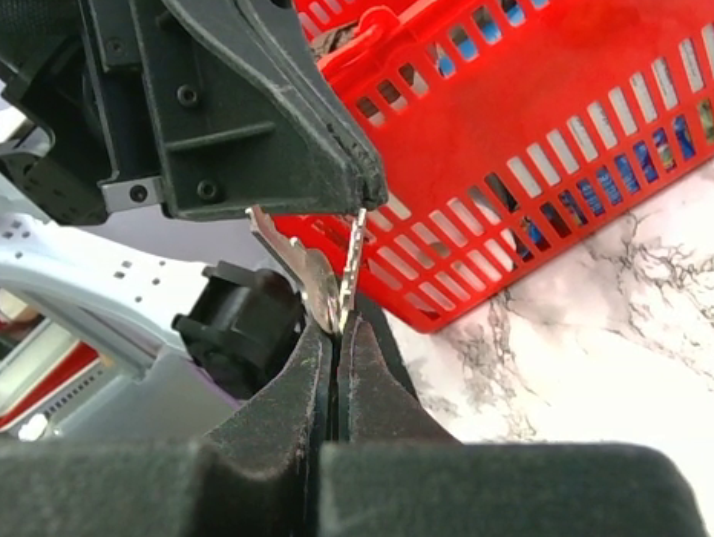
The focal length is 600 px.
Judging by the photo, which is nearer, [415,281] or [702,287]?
[702,287]

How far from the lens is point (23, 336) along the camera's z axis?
89.52 inches

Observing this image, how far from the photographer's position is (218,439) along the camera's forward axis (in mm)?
81

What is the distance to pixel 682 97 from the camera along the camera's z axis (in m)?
0.379

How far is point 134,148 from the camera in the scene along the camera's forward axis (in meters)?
0.202

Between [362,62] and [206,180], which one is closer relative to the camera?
[206,180]

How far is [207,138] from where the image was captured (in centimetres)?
18.6

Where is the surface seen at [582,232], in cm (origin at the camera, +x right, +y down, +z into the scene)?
(16.8, -2.7, 44.3)

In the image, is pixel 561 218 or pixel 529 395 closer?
pixel 529 395

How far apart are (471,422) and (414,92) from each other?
22.6 cm

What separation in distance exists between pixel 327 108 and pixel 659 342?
30.0 cm

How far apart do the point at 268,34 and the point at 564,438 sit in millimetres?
302

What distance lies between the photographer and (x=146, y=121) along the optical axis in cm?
20.4

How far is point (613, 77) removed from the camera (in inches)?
14.22

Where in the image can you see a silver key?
(308, 272)

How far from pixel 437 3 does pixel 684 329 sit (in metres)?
0.242

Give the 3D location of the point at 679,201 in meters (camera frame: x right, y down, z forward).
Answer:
(0.231, -0.048, 0.424)

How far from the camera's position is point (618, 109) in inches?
14.97
